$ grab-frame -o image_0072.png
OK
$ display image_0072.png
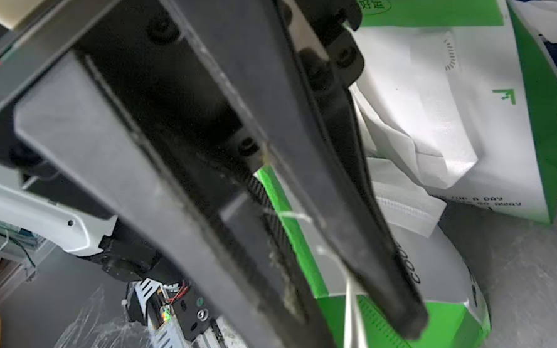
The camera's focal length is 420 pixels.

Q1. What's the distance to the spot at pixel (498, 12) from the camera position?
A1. Approximately 203 mm.

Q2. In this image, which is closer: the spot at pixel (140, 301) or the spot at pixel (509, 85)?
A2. It looks like the spot at pixel (509, 85) is nearer.

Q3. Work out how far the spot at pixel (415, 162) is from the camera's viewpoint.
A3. About 330 mm from the camera.

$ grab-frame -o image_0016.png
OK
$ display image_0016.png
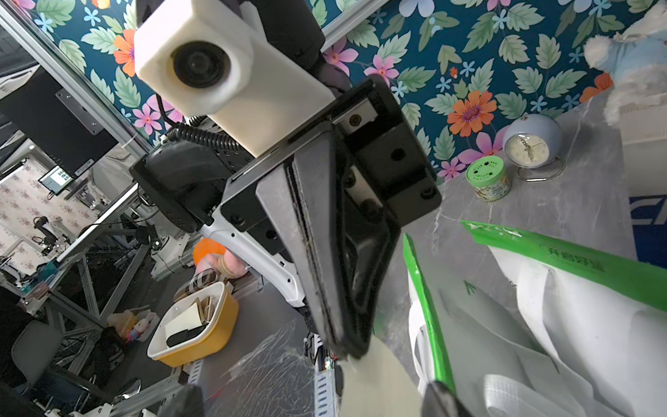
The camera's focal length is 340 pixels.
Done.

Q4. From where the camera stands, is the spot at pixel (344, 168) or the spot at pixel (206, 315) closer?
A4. Closer: the spot at pixel (344, 168)

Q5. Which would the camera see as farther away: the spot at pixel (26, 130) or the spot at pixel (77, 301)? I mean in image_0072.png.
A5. Looks like the spot at pixel (77, 301).

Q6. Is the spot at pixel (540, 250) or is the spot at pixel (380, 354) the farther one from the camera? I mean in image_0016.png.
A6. Probably the spot at pixel (540, 250).

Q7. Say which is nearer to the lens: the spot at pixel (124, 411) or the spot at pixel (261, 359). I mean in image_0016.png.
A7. Closer: the spot at pixel (261, 359)

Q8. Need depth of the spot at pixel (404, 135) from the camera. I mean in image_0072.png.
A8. I'd say 316 mm.

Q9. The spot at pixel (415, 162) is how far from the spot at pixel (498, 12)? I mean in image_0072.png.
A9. Roughly 144 mm in a straight line.

